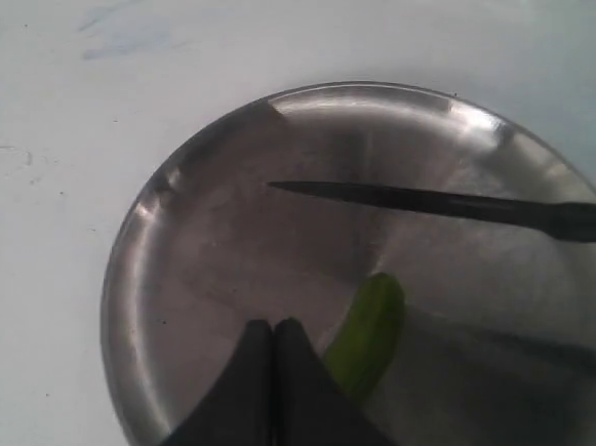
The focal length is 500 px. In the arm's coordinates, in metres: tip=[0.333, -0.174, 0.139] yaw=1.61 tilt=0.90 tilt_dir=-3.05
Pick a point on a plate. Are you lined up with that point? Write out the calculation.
Plate: at (485, 395)
Where the gripper would land if lowered straight down: (287, 436)
Gap right in the picture: about 0.088 m
Gap up in the picture: about 0.016 m
Picture right, in the arm's axes = (cos(yaw), sin(yaw)) = (cos(1.61), sin(1.61)) = (-0.039, 0.999)
Picture up, in the arm's axes = (-sin(yaw), cos(yaw)) = (-0.999, -0.039)
Move = gap right * picture right + gap up * picture up = 0.088 * (-0.039, 0.999) + 0.016 * (-0.999, -0.039) = (-0.019, 0.087) m
Goal = tip + move = (0.333, -0.174) + (-0.019, 0.087) = (0.314, -0.087) m
Distance to move = sqrt((-0.019)^2 + 0.087^2) = 0.089 m
Lined up (within 0.02 m)? 0.089 >= 0.02, so no
